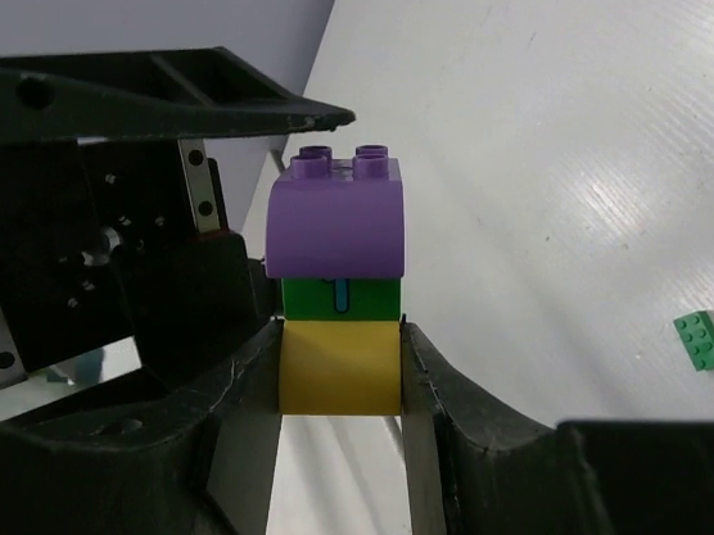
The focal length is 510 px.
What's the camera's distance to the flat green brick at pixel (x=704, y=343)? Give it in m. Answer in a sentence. That's 0.282m.
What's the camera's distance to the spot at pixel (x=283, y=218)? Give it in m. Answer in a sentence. That's 0.114m.
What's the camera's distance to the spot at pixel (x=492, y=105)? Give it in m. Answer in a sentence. That's 0.439m.
